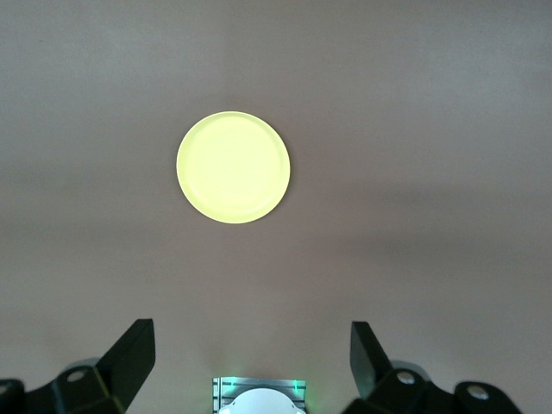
point (335, 323) camera depth - 64 centimeters
point (428, 28) depth from viewpoint - 50 centimeters
depth of point (430, 115) - 53 centimeters
depth order point (445, 94) vs point (446, 380) - farther - Point (446, 380)
est. distance point (445, 94) to point (114, 175) - 56 centimeters
true distance point (428, 28) to point (446, 380) - 67 centimeters
point (335, 323) → point (395, 26) length - 52 centimeters
